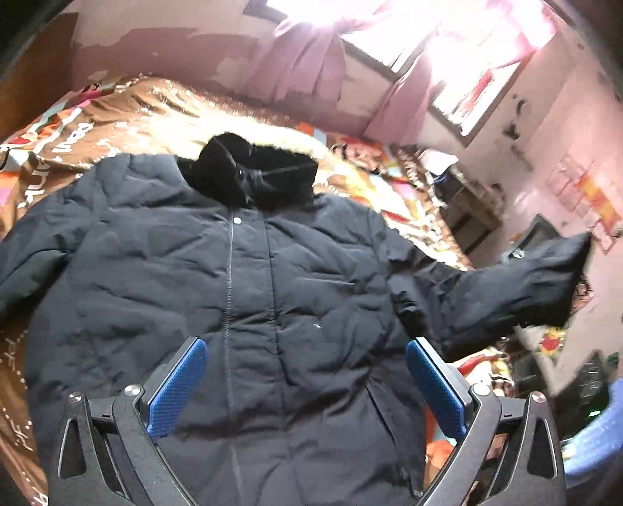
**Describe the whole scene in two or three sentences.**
A dark padded jacket is spread out on a bed covered with a colourful printed blanket, with two blue-padded gripper fingers in the foreground. Behind it, bright windows with pink curtains let in light, and the pinkish walls look worn in places. Assorted household items are on the right side of the room.

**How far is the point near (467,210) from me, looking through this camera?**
From the lens, the point near (467,210) is about 1.413 meters away.

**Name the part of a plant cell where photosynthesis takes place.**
The chloroplast

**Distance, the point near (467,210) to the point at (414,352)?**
As the crow flies, the point near (467,210) to the point at (414,352) is 1.784 meters.

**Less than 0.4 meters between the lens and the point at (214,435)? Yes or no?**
Yes

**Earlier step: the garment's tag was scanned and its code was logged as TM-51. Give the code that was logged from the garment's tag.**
TM-51

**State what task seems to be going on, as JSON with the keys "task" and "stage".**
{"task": "handling or folding a garment", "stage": "garment laid out flat, not gripped yet"}

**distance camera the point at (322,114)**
Looking through the camera, the point at (322,114) is about 1.019 meters away.

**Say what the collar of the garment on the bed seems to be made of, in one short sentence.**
It seems to be made of a soft, fleecy or fur-like fabric.

